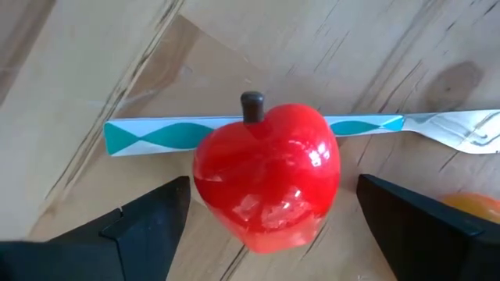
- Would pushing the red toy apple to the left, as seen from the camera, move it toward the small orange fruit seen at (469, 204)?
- No
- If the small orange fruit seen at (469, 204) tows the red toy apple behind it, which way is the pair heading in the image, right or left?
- Right
